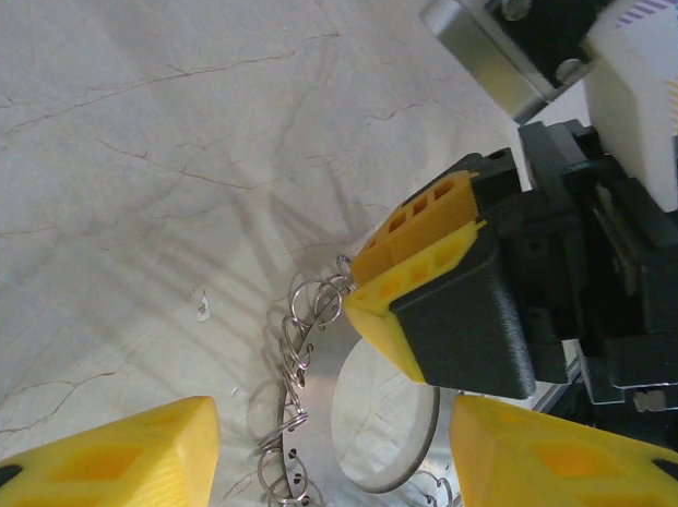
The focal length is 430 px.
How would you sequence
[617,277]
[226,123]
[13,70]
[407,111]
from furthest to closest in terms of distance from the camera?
[407,111] > [226,123] > [13,70] > [617,277]

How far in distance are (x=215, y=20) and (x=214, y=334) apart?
13.0cm

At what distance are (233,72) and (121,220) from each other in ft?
0.27

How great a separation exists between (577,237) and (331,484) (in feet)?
0.51

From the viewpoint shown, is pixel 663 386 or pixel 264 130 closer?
pixel 663 386

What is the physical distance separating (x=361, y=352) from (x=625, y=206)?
0.459 ft

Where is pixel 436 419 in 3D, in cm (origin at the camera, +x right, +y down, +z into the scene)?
(5.7, 9.8, 25.3)

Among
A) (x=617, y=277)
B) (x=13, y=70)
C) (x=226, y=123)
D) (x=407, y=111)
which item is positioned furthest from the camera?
(x=407, y=111)

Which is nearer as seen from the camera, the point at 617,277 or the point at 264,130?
the point at 617,277

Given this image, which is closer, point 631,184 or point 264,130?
point 631,184

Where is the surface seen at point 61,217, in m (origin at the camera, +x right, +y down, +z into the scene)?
(-0.088, -0.011, 0.133)

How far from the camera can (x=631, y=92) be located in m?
0.10

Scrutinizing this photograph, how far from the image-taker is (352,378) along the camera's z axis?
21.2cm

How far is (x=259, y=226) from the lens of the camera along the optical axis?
184mm

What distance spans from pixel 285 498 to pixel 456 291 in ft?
0.40

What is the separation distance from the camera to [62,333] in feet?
0.43

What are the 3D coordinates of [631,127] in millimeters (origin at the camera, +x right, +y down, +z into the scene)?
(72, -31, 106)

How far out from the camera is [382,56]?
0.25 metres

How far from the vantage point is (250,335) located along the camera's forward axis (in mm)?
176

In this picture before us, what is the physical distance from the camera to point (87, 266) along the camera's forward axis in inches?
5.40

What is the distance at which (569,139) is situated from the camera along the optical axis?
143mm

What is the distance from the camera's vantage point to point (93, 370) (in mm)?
135

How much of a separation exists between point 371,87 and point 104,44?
0.14m
